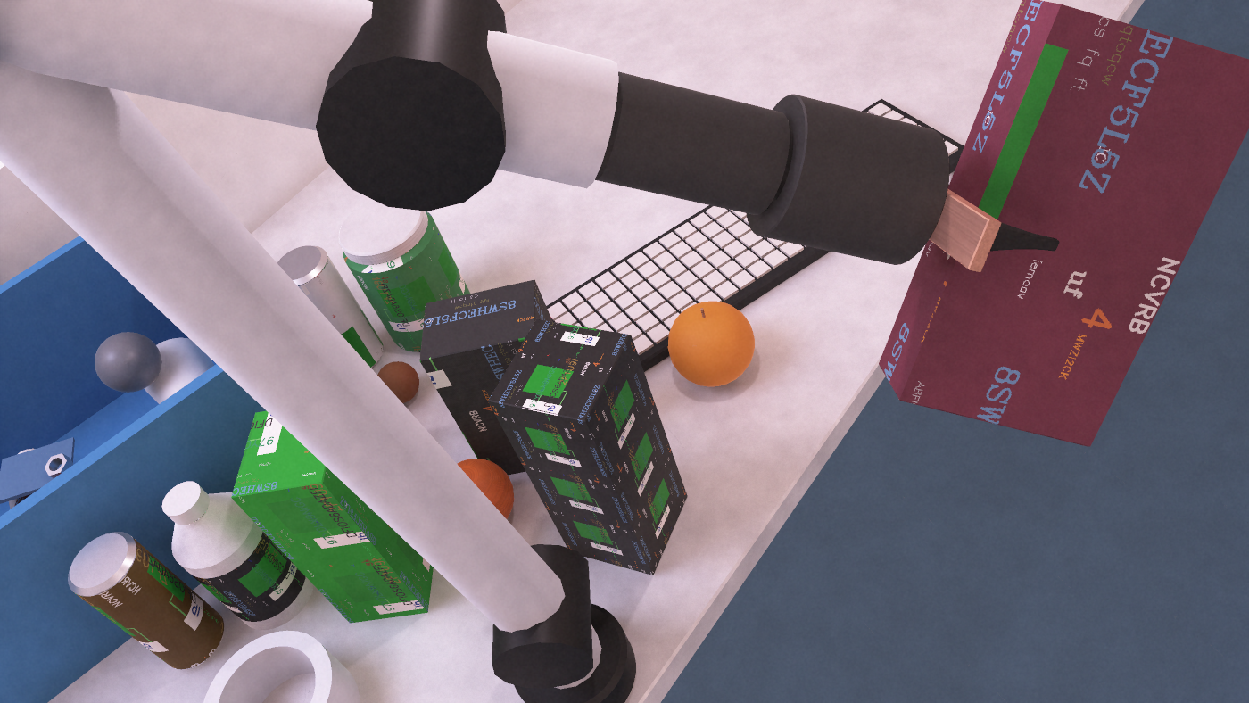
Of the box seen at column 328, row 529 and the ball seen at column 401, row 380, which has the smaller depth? box
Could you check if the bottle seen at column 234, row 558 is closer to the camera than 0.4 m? nope
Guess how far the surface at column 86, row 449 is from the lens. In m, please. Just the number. 1.032
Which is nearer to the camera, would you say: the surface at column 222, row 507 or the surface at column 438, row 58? surface at column 438, row 58
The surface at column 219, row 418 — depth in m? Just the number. 0.821
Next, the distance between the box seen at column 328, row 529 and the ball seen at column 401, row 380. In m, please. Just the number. 0.245
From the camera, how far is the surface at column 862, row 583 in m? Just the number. 1.409
